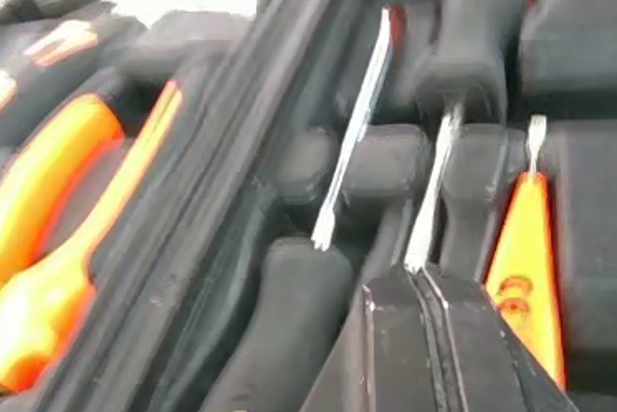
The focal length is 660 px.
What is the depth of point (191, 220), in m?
0.140
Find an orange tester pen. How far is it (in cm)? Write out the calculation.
Location: (525, 268)
Endpoints: (494, 257), (555, 252)
Span in the image = √((555 - 494)² + (257 - 252)²) = 61 px
Physical span ≈ 1.1 cm
Depth = focal length × physical span / span in the image = 660 × 1.1 / 61 = 11.9 cm
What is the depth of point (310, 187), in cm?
14.6
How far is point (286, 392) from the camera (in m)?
0.106
